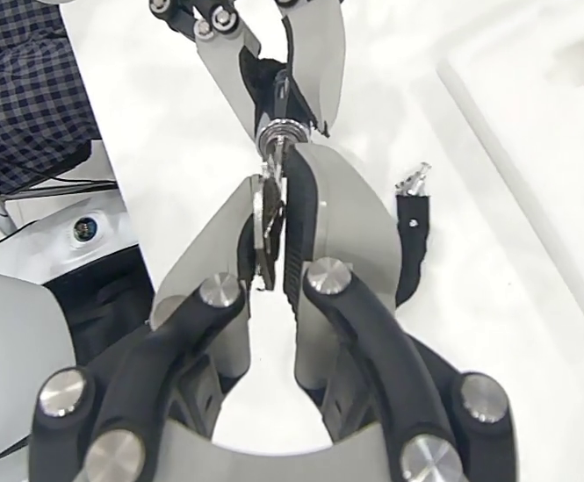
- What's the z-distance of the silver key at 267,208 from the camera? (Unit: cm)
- 11.4 centimeters
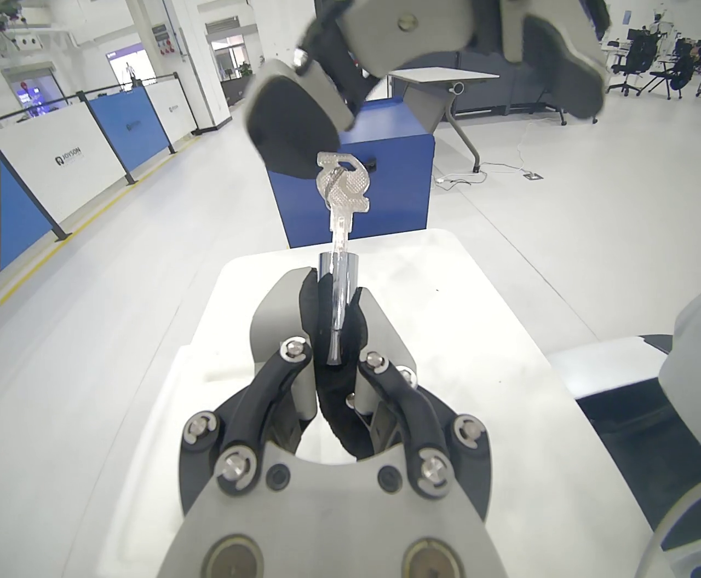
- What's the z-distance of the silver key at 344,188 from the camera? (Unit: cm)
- 12.4 centimeters
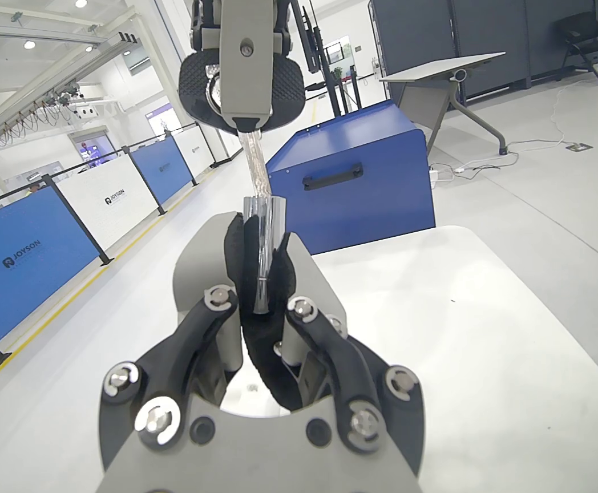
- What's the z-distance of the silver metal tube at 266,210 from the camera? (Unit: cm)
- 11.5 centimeters
